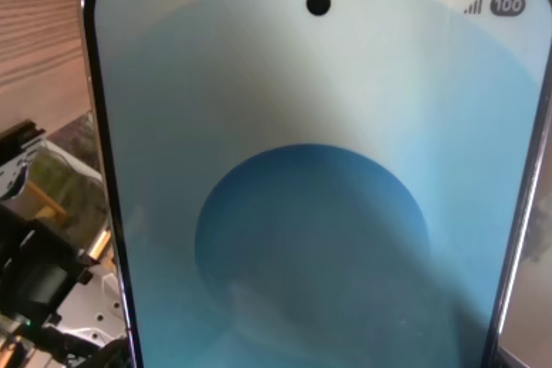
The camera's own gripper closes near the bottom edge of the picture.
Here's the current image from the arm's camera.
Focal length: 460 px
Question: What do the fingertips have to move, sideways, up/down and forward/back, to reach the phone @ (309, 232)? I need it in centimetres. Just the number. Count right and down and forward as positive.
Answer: (+0.1, -3.4, -0.3)

